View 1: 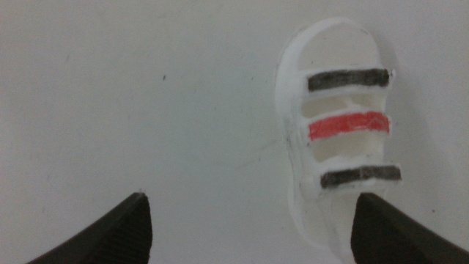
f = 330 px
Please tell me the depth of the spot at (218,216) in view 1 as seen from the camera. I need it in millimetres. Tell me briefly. Around 209 mm.
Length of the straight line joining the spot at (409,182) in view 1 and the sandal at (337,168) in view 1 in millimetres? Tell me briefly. Somewhere around 81 mm.
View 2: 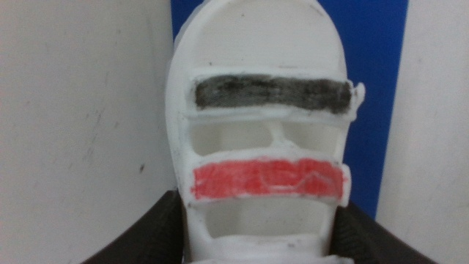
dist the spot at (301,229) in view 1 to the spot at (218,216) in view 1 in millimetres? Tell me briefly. About 55 mm, straight-line.
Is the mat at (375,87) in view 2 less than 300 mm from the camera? Yep
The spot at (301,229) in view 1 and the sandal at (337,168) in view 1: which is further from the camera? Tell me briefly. The spot at (301,229) in view 1 is the farther one.
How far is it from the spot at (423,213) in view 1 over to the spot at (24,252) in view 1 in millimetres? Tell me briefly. Straight line: 258 mm.
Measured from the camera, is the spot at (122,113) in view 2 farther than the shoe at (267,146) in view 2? Yep
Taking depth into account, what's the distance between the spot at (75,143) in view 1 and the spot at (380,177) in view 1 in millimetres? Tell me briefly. Straight line: 166 mm.
